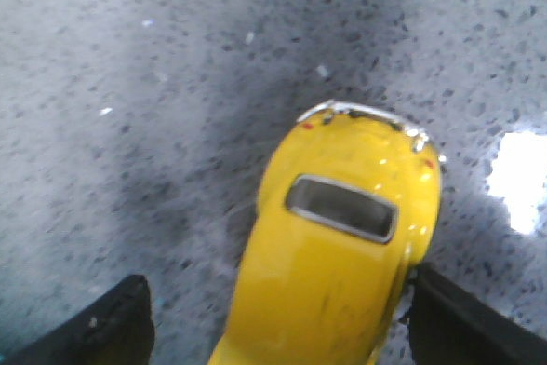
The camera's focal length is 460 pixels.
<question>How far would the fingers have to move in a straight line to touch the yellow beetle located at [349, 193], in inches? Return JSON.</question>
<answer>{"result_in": 1.6}</answer>
